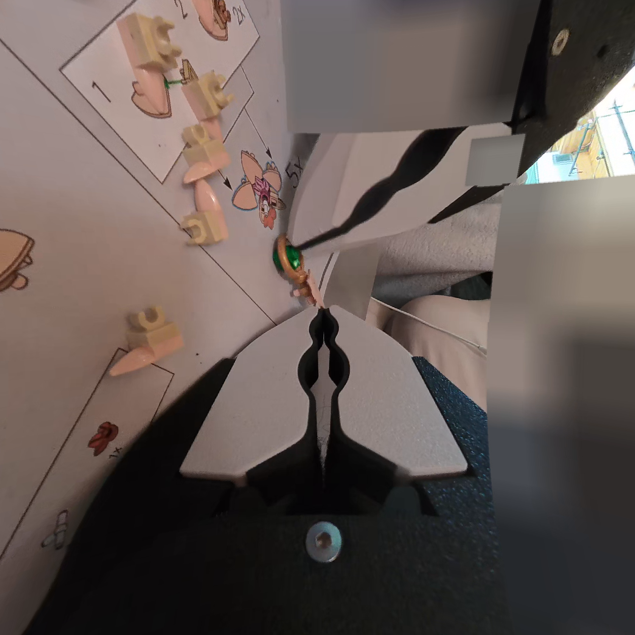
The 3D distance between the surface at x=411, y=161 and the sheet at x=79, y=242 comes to 11.1cm.
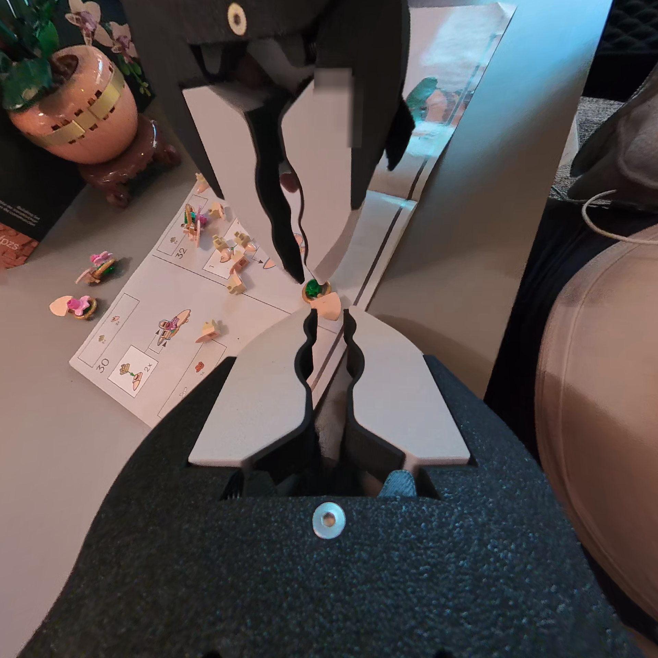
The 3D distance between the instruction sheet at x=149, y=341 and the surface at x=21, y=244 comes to 17.7cm.
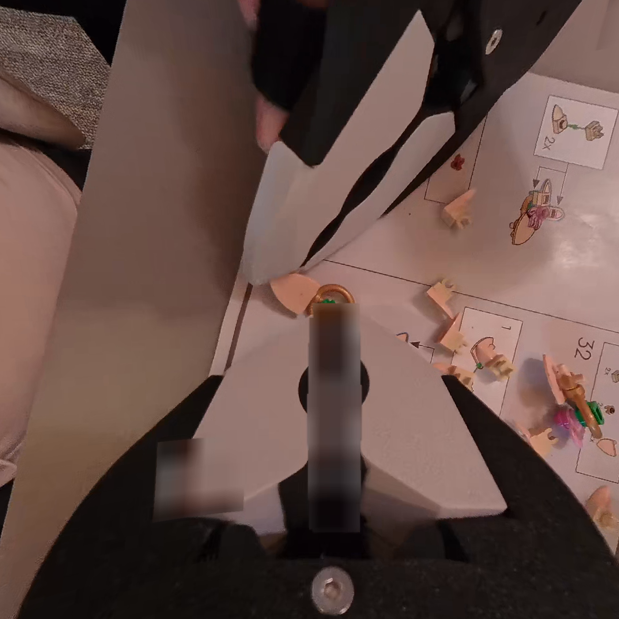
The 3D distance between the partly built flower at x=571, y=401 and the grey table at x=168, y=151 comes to 19.8cm.
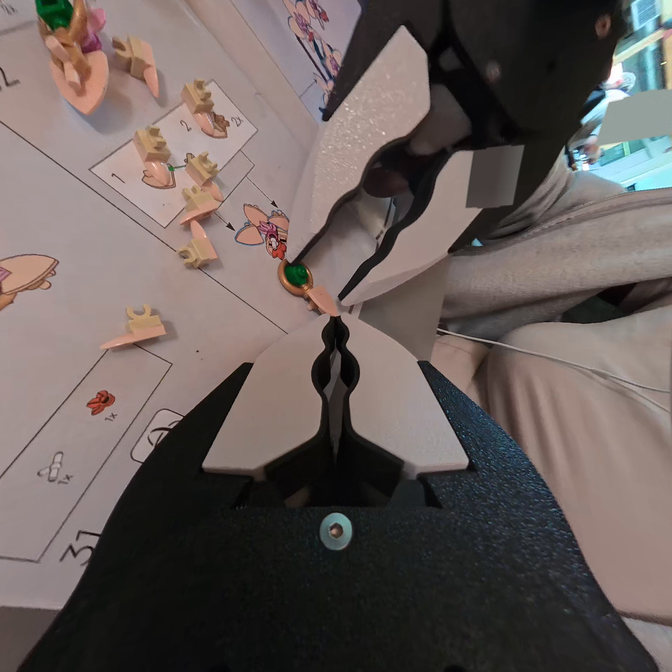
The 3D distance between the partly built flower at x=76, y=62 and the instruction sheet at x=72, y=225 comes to 4.7cm.
